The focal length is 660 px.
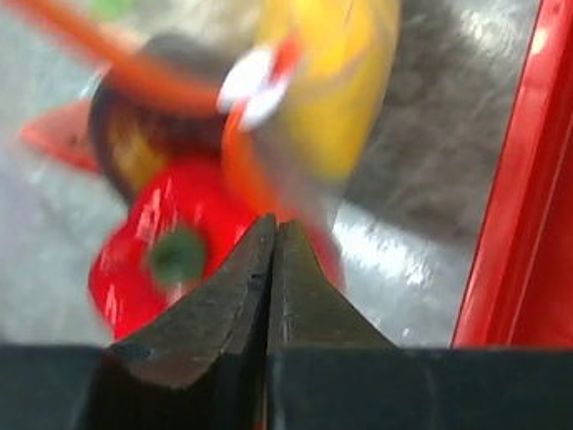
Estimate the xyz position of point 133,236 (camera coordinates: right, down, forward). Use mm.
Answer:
(-47, 6, 205)

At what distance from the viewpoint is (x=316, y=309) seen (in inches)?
3.68

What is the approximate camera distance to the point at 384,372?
0.034 meters

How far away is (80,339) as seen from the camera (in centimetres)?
47.9

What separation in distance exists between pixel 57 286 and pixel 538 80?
0.367 m

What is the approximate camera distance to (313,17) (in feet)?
0.841

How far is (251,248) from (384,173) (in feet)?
0.826

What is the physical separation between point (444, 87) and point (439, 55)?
1.7 centimetres

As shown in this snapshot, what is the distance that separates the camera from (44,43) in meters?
0.456

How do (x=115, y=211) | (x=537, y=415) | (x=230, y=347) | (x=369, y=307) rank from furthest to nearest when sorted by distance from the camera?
1. (x=115, y=211)
2. (x=369, y=307)
3. (x=230, y=347)
4. (x=537, y=415)

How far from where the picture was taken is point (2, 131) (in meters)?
0.488

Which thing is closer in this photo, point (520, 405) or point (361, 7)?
point (520, 405)

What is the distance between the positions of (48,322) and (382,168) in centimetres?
28.1

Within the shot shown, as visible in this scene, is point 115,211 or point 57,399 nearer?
point 57,399

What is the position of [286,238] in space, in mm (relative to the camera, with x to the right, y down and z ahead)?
(0, 4, 129)

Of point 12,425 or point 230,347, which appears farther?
point 230,347

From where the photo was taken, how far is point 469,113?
1.119 ft

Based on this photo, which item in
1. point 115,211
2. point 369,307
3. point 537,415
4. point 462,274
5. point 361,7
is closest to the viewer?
point 537,415

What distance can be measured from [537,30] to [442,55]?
95 mm

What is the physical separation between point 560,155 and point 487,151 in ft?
0.123

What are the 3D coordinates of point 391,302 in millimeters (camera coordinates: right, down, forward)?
(59, 49, 374)

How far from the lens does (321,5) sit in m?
0.258

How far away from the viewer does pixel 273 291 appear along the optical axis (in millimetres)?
103
